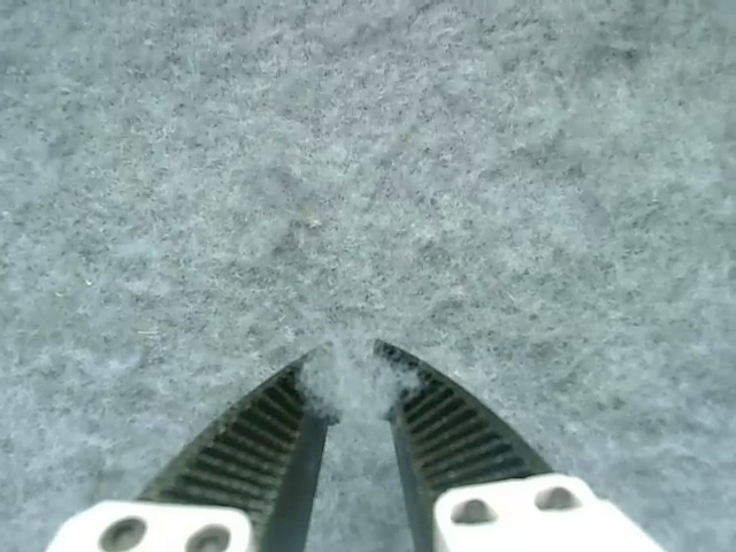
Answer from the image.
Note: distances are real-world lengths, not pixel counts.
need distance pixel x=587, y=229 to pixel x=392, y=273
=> ~0.057 metres
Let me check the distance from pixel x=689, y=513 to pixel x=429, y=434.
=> Best guess: 0.081 metres.
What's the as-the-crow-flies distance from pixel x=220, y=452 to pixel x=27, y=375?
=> 0.098 metres or so.
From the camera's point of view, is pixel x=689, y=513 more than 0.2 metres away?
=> No
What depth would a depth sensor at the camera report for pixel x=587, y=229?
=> Approximately 0.149 metres.
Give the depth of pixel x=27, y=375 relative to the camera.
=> About 0.157 metres.
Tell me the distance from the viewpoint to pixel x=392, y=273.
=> It's 0.152 metres away.
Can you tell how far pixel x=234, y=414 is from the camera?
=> 0.104 metres, roughly.
